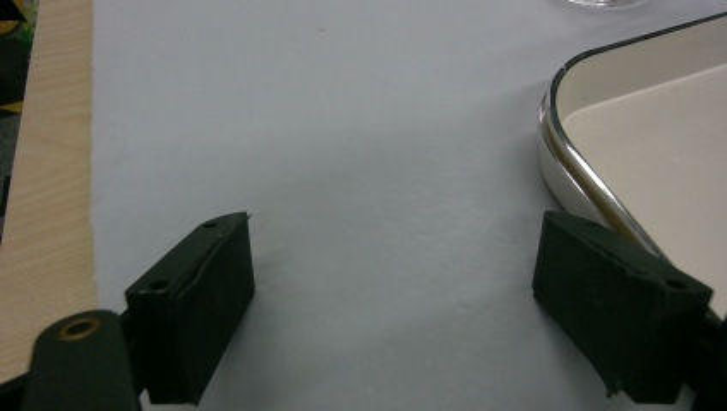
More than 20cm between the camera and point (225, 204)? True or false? false
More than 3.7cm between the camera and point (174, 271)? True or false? true
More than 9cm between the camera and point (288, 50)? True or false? true
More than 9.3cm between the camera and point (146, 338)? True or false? false
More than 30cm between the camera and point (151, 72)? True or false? false
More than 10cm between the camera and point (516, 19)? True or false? true
